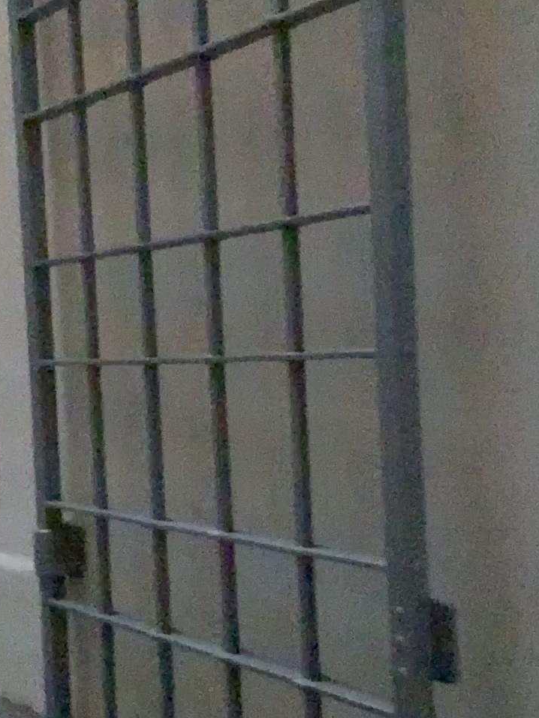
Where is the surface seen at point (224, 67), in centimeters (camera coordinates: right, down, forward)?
(-5, -36, 148)

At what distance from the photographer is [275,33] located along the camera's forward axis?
1405mm

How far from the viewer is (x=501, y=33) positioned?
1.18 meters

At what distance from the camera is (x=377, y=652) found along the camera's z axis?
135cm

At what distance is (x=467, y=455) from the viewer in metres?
1.24

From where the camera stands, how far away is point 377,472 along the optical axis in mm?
1262

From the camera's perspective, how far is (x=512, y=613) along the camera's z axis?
3.96 feet

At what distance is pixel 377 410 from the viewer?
1.25 meters

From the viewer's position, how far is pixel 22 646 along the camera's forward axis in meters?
1.99

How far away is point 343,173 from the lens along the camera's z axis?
1.35 m
